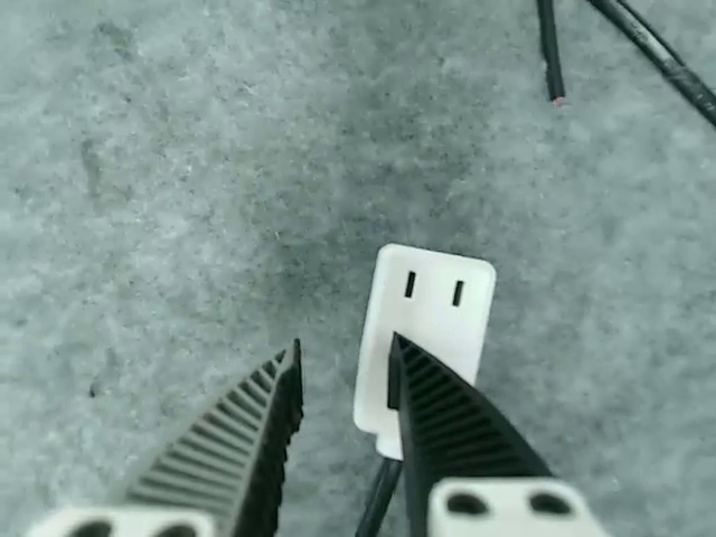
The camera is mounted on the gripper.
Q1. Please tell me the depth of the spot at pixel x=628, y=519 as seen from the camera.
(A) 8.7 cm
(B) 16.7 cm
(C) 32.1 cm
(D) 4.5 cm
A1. B

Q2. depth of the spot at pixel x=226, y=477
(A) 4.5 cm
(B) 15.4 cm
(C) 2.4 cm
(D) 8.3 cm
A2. D

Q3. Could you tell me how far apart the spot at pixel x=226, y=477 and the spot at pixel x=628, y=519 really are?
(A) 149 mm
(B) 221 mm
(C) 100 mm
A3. A

